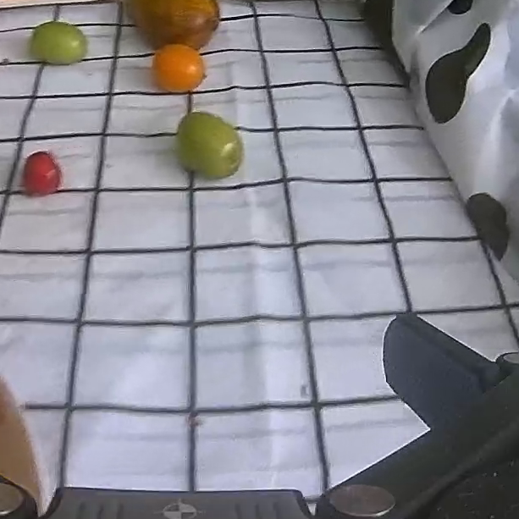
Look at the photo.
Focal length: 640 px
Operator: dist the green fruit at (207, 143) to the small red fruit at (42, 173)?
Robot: ~8.2cm
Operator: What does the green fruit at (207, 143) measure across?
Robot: Best guess: 3.6cm.
